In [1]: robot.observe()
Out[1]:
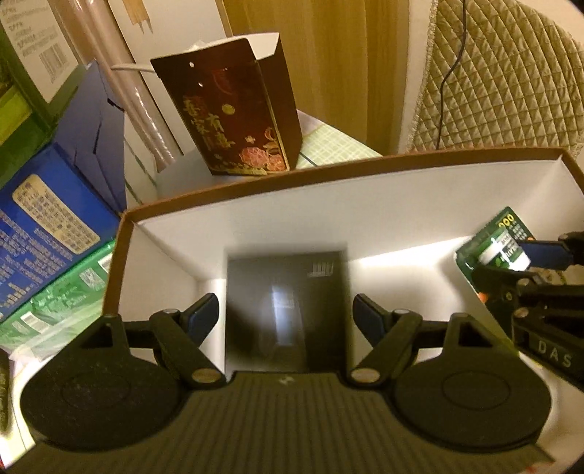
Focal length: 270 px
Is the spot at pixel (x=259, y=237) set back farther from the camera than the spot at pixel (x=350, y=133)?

No

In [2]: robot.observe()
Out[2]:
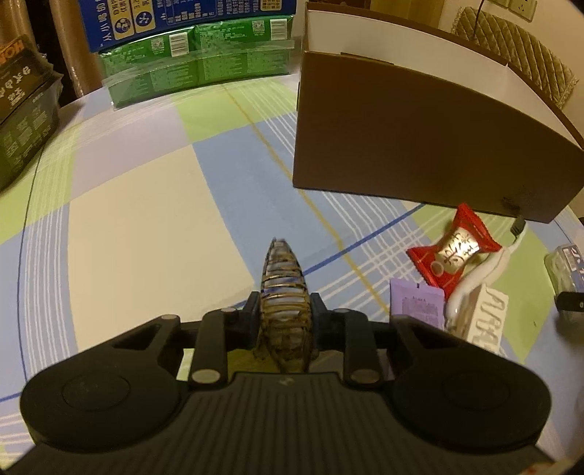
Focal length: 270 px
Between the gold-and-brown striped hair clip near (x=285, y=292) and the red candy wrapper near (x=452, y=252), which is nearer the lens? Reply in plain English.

Of the red candy wrapper near (x=452, y=252) and the gold-and-brown striped hair clip near (x=285, y=292), the camera is closer to the gold-and-brown striped hair clip.

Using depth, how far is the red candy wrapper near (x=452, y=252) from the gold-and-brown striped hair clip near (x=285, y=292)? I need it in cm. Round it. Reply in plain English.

The distance of the red candy wrapper near (x=452, y=252) from the gold-and-brown striped hair clip near (x=285, y=292) is about 13 centimeters.

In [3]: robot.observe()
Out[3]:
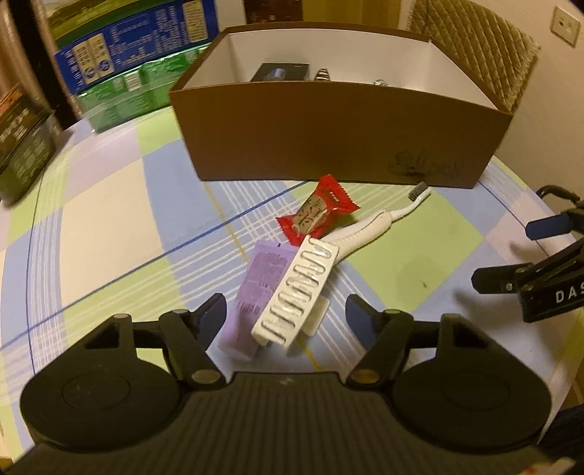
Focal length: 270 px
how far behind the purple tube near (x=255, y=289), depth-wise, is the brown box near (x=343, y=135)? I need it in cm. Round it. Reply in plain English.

How much farther the brown box near (x=343, y=135) is than the purple tube near (x=255, y=289) from the camera: 3 centimeters.

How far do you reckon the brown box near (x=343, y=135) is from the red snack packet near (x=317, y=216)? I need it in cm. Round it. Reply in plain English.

As the crow flies, the brown box near (x=343, y=135) to the red snack packet near (x=317, y=216) is 8 centimeters.

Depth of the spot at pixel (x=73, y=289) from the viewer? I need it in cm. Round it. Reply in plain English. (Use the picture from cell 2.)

The z-distance from the camera to the spot at pixel (x=73, y=289) is 16 centimeters.

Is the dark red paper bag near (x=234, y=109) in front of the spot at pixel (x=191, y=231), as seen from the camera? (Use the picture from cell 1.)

No

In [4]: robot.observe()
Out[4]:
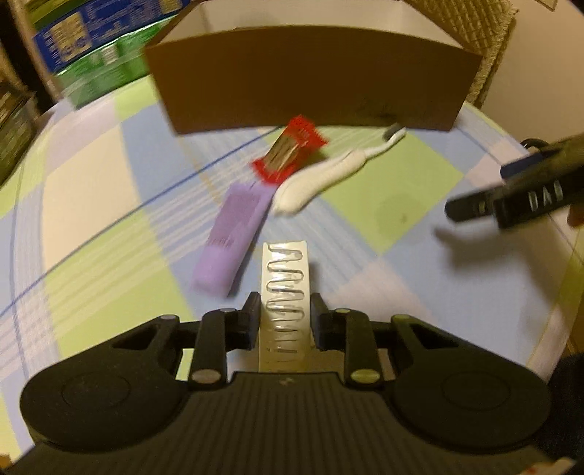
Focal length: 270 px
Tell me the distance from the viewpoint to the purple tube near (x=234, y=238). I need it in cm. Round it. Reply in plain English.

The camera is separated from the purple tube near (x=234, y=238) by 19 centimeters.

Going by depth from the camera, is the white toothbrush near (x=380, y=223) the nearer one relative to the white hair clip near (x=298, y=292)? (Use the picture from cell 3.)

No

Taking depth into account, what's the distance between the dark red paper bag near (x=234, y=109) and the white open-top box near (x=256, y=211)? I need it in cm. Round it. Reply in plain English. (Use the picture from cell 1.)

As the crow flies, the dark red paper bag near (x=234, y=109) to the white open-top box near (x=256, y=211) is 11 centimeters.

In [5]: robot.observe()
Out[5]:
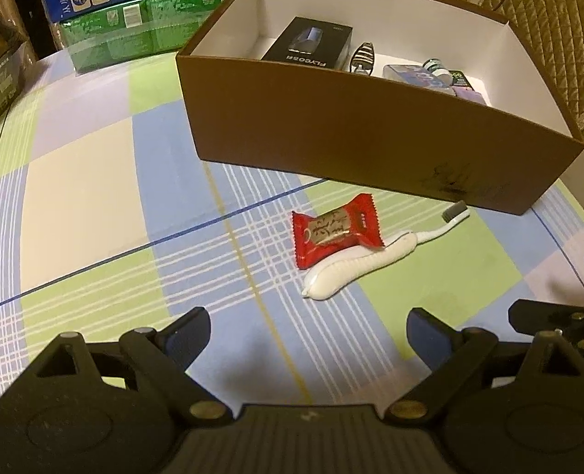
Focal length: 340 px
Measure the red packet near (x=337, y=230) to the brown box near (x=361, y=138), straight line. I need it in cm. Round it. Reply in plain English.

The segment joining the red packet near (x=337, y=230) and the brown box near (x=361, y=138) has a length of 8 centimeters.

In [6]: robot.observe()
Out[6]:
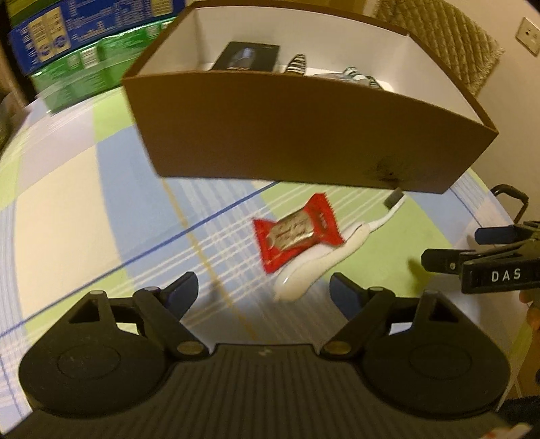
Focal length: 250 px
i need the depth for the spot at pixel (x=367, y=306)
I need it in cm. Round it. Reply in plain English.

The spot at pixel (x=367, y=306) appears at a camera distance of 8 centimeters.

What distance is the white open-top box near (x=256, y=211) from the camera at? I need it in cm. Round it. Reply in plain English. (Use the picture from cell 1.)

The white open-top box near (x=256, y=211) is at a depth of 17 centimeters.

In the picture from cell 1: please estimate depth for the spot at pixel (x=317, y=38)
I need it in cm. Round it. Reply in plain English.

The spot at pixel (x=317, y=38) lies at roughly 37 centimeters from the camera.

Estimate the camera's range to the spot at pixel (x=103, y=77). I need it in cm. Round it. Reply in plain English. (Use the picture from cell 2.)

Looking through the camera, the spot at pixel (x=103, y=77) is about 25 centimeters away.

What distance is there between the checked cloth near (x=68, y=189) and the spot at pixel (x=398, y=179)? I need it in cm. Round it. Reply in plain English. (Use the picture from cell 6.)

The checked cloth near (x=68, y=189) and the spot at pixel (x=398, y=179) sit about 37 centimeters from each other.

